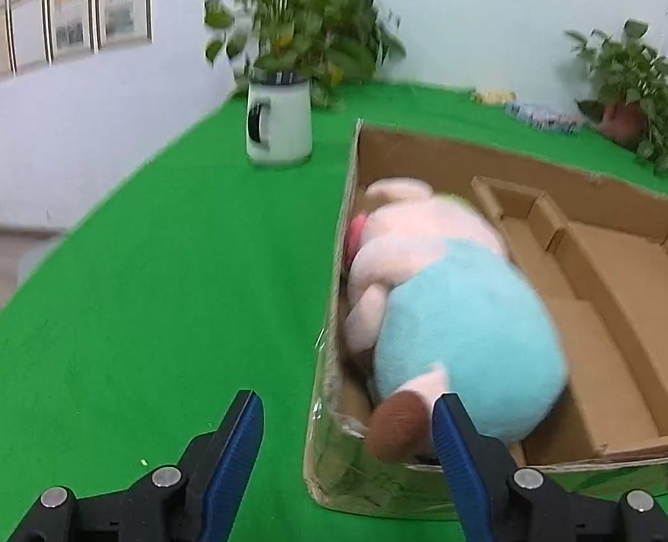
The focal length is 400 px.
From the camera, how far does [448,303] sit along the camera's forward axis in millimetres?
157

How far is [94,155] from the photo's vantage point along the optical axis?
1.356 meters

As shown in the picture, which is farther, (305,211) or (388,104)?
(388,104)

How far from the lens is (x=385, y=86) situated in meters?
0.973

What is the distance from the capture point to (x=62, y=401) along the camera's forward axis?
0.212m

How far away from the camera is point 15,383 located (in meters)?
0.216

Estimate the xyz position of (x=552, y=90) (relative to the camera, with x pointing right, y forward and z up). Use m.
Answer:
(0.660, 0.996, 0.568)

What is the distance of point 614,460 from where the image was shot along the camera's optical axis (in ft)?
0.425

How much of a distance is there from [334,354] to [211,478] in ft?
0.277

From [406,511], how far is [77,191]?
1815 mm

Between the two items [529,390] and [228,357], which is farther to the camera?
[228,357]

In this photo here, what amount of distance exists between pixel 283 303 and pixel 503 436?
0.633 feet

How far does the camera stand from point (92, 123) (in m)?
1.273

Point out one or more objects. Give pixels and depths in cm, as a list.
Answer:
- plush pig (441, 314): 15.5 cm

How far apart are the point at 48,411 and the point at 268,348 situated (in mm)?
164

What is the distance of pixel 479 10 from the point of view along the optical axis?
89.9 cm

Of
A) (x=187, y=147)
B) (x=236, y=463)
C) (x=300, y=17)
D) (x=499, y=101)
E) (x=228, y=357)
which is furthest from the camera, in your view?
(x=499, y=101)

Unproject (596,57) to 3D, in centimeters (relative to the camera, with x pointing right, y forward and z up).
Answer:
(73.4, 82.9, 62.8)
